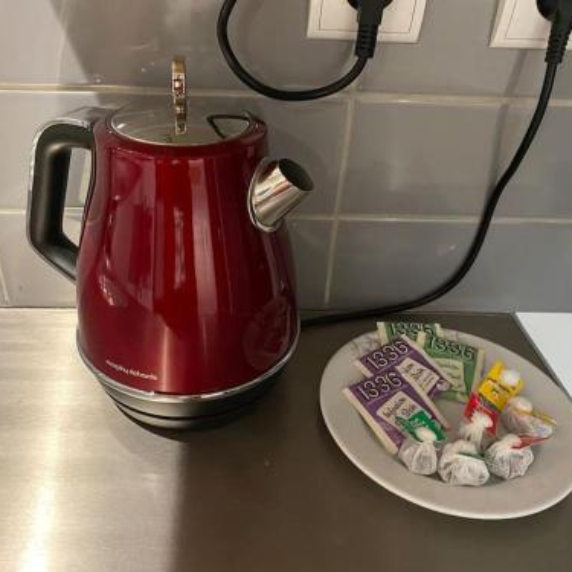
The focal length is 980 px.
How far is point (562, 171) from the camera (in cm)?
85.2
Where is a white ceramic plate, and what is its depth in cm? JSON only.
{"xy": [433, 490], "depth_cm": 73.4}
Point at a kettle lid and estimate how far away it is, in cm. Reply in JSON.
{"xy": [179, 119], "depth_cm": 69.0}
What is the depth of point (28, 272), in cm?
89.8
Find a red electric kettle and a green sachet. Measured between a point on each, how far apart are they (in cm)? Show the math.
Red electric kettle: at (174, 252), depth ≈ 68.6 cm
Green sachet: at (455, 363), depth ≈ 84.3 cm
Offset across the image ≈ 24.6 cm
Depth offset = 84.3 - 68.6 = 15.7 cm
Straight-line distance = √(offset across the image² + depth offset²) = √(24.6² + 15.7²) = 29.2 cm
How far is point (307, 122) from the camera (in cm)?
81.4
